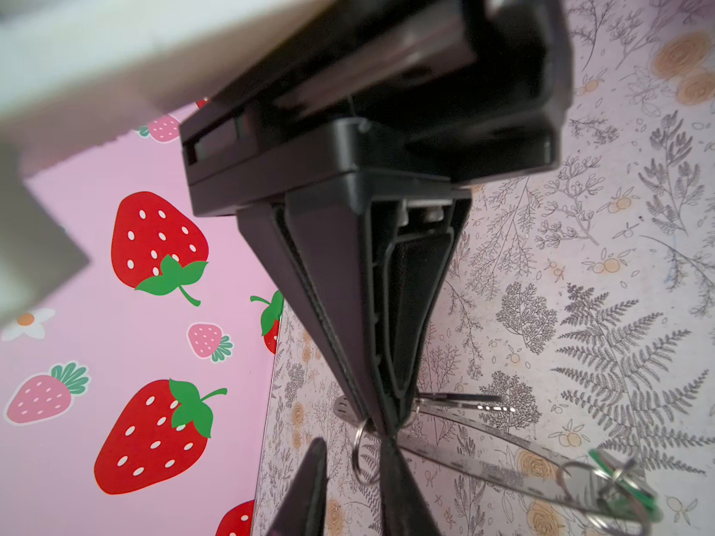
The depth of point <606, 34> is 347 millimeters.
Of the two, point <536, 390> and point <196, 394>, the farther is point <196, 394>.
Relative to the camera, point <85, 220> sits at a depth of 518 millimeters.
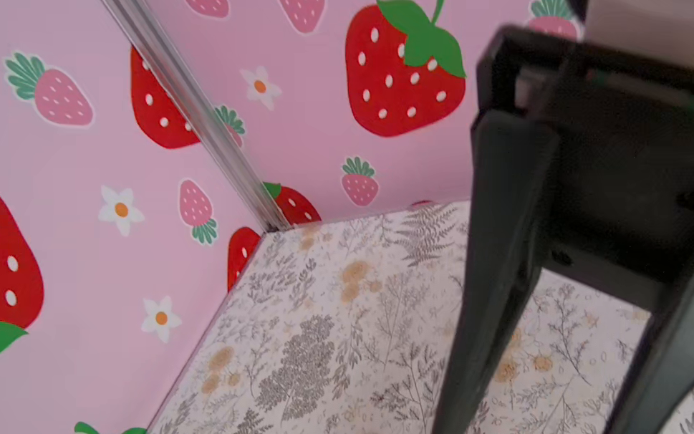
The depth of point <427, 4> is 639 millimeters.
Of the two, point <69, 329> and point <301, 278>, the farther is point <301, 278>.
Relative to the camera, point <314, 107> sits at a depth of 791 millimeters.
